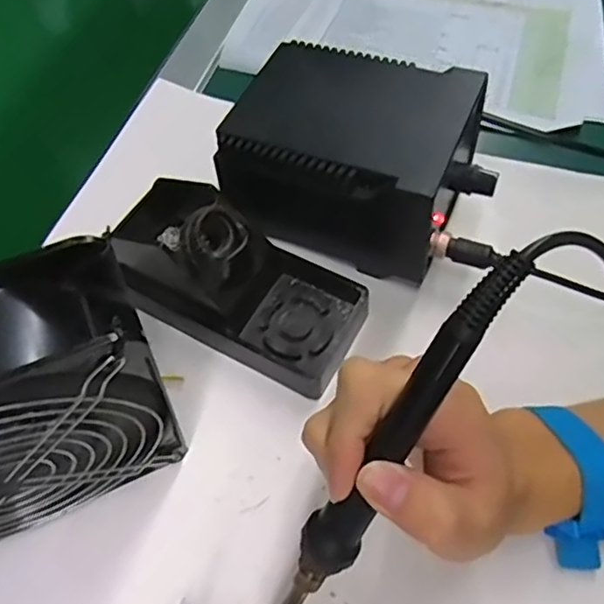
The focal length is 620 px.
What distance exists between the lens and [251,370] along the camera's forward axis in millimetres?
372

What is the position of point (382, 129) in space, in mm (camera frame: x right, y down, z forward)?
(48, -102, 363)

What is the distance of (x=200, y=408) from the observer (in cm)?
36.3

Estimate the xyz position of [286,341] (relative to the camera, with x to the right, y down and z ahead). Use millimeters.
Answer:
(-9, 23, 377)

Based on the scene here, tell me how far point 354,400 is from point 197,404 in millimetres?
160

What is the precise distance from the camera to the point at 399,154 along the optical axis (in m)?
0.350

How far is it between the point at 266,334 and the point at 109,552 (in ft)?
0.469

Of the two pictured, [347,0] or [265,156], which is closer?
[265,156]

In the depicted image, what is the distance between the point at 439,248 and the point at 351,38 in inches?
9.98

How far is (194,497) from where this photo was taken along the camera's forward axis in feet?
1.119

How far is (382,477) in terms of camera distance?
22.3cm

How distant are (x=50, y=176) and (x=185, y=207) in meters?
0.399

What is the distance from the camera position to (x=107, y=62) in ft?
2.140

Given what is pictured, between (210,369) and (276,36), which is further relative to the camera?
(276,36)

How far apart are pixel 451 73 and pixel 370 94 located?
2.11 inches

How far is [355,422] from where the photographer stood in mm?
227

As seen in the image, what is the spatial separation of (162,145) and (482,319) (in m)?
0.328

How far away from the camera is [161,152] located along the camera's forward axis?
454mm

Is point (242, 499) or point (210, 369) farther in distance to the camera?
point (210, 369)

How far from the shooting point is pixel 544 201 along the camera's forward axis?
0.439 m

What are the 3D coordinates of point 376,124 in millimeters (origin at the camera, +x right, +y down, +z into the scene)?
(45, -106, 366)

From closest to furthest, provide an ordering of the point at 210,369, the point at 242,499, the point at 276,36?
the point at 242,499 < the point at 210,369 < the point at 276,36

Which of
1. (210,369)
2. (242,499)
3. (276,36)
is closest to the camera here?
(242,499)
